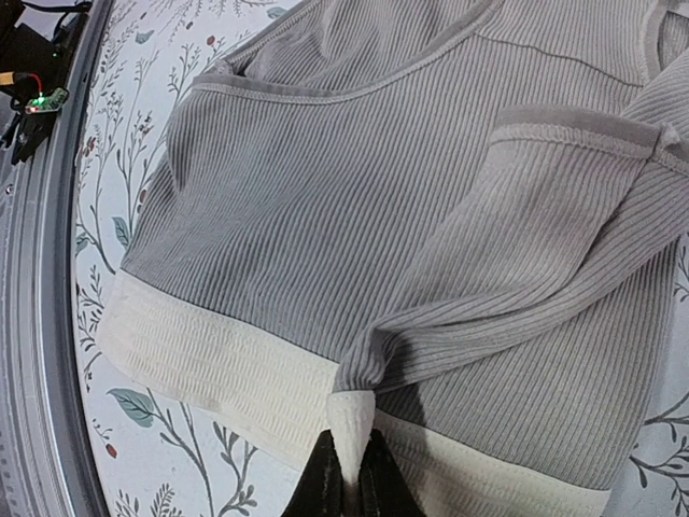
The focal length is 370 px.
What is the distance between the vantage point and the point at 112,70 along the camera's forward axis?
0.681 feet

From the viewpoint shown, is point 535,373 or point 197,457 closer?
point 535,373

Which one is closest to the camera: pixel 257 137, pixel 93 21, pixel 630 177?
pixel 630 177

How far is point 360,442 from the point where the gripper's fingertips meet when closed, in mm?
20

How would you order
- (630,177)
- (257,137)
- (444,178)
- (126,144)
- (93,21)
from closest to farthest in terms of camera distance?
(630,177) → (444,178) → (257,137) → (126,144) → (93,21)

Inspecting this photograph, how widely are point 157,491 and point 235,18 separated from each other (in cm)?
23.9

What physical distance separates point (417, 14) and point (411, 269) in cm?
10.7

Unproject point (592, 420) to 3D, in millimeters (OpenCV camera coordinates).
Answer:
(64, 43, 74)

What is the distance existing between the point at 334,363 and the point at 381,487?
4.2 centimetres

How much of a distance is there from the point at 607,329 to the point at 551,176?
4.3 centimetres

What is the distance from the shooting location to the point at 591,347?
0.078 metres

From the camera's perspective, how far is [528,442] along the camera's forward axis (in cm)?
7.8

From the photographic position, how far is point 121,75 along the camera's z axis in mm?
199

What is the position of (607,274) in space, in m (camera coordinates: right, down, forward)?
(0.065, 0.005, 0.076)

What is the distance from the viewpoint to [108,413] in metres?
0.136

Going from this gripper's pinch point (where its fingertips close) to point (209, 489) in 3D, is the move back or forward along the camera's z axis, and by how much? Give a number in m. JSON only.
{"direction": "forward", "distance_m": 0.019}

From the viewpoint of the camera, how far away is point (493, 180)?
83 millimetres

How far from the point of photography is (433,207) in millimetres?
106

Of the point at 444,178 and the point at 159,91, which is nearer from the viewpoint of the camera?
the point at 444,178

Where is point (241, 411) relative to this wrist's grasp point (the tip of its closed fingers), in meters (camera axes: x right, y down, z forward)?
(-0.036, -0.001, 0.017)

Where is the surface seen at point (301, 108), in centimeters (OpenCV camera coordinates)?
(-1.7, -5.5, 13.0)

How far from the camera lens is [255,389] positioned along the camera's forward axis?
109mm

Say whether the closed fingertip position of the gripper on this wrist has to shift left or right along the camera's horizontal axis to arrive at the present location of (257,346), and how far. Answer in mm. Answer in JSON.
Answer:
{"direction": "left", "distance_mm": 29}

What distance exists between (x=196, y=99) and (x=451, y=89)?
102 mm

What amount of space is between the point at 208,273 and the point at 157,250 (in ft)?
0.112

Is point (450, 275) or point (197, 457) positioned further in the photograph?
point (197, 457)

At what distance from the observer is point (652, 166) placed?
7.1cm
